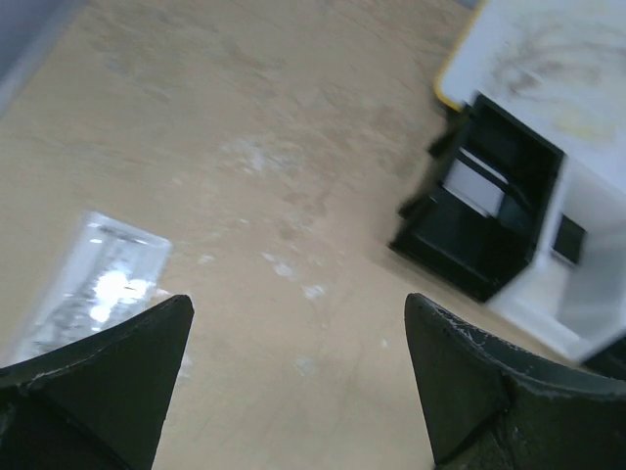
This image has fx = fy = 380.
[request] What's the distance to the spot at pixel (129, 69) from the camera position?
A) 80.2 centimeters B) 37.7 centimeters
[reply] B)
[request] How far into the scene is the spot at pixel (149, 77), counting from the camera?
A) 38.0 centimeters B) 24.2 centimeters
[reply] A)
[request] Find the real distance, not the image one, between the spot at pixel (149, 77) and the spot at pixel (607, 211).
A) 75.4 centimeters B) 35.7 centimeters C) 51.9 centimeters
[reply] C)
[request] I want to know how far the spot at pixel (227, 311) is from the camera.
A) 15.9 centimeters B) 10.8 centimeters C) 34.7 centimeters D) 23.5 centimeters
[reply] C)
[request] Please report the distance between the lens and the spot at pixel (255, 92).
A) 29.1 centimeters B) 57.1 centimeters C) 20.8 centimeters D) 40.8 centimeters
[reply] D)
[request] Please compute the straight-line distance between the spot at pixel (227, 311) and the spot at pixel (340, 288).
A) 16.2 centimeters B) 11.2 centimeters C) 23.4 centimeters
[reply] B)
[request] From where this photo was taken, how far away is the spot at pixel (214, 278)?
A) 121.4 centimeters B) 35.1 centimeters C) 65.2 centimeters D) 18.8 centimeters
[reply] B)
